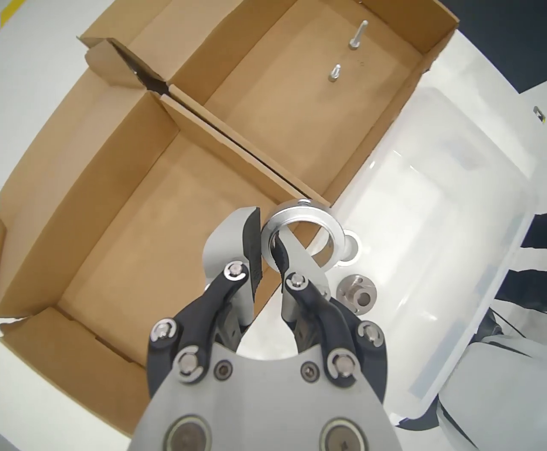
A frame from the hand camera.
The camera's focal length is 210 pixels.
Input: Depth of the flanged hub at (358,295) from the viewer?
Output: 26.7 cm.
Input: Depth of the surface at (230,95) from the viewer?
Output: 27.2 cm.
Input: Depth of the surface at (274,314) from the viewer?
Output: 27.3 cm.
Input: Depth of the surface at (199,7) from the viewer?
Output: 23.0 cm.
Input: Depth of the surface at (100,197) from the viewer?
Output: 22.9 cm.
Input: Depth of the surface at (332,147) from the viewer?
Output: 28.3 cm.
